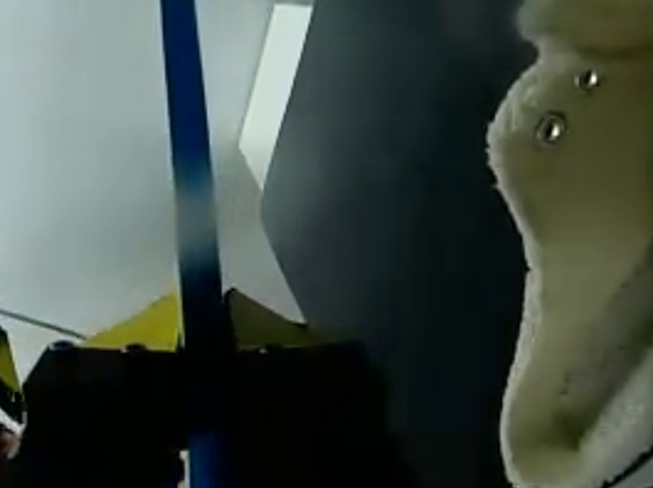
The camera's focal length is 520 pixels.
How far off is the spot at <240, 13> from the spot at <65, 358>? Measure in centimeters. roughly 146.3 centimeters
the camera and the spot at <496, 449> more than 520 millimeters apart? nope
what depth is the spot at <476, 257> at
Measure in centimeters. The spot at <476, 257> sits about 29.1 centimeters away.
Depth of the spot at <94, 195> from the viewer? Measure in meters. Approximately 1.472 meters.
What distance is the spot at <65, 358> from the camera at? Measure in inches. It's roughly 3.1 inches from the lens.
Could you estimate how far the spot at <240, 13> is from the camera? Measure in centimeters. Looks like 136.1 centimeters.
